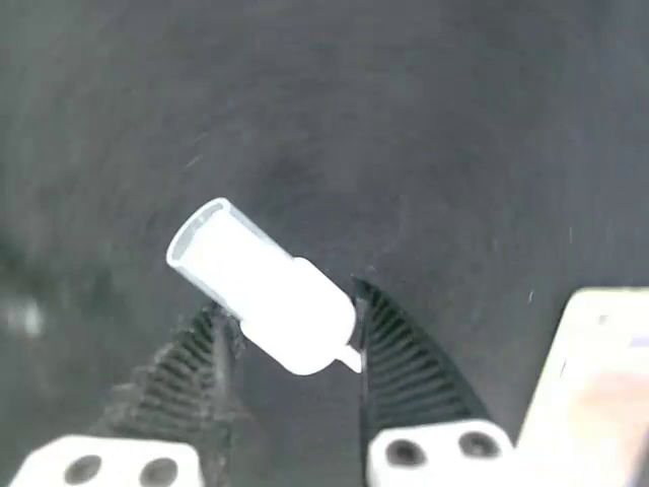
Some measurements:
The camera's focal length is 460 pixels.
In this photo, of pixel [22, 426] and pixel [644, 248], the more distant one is pixel [644, 248].
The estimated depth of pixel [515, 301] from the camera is 17.7 cm.
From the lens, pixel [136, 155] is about 12.3 cm away.
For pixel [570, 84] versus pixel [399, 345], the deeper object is pixel [570, 84].
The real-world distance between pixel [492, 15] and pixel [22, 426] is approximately 18.7 cm.
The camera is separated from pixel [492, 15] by 14.1 cm.
